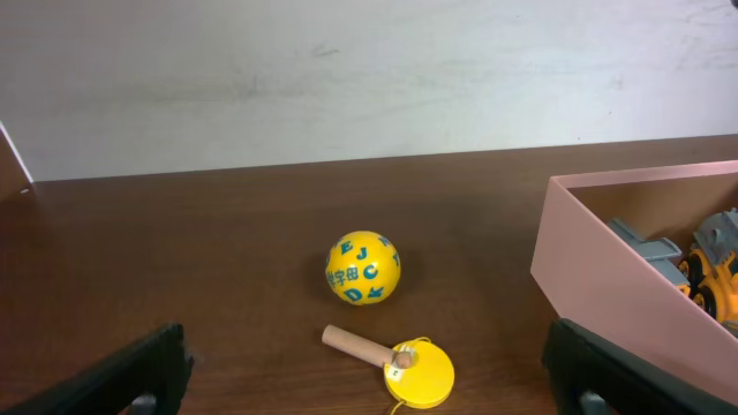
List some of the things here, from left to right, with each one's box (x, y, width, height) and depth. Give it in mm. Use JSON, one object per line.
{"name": "yellow rattle drum", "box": [322, 325, 132, 88], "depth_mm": 263}
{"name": "yellow ball", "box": [325, 231, 75, 74], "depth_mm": 319}
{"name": "pink box", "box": [532, 161, 206, 244], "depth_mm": 261}
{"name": "yellow toy truck", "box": [678, 209, 60, 125], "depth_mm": 291}

